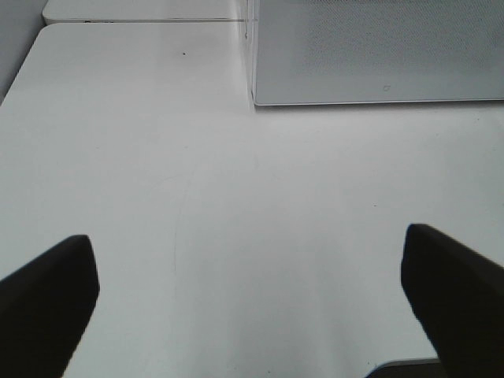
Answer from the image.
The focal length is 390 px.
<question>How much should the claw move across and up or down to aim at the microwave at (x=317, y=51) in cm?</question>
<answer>Correction is 8.6 cm to the right and 4.1 cm up.</answer>
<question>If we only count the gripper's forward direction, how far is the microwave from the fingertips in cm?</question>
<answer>The microwave is 38.7 cm ahead.</answer>
